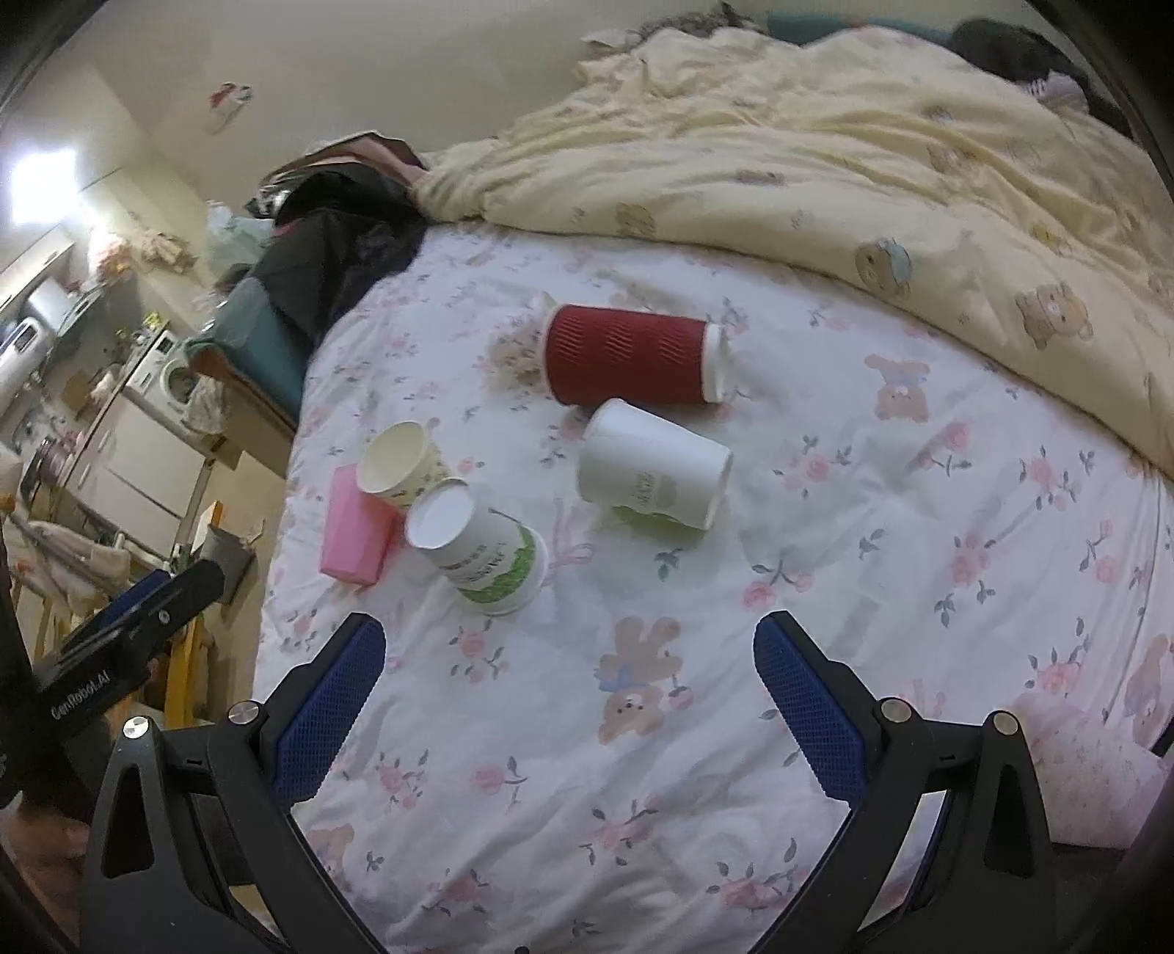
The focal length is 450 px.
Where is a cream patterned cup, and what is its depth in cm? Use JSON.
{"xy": [400, 463], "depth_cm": 33.3}
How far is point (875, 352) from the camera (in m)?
0.269
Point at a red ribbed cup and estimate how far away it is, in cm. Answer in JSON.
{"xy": [632, 357], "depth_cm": 30.9}
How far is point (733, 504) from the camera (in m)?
0.277
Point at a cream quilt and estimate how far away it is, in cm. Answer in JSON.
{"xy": [881, 162], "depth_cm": 30.7}
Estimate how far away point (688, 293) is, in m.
0.381
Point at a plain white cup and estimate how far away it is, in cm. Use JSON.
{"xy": [654, 467], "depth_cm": 25.4}
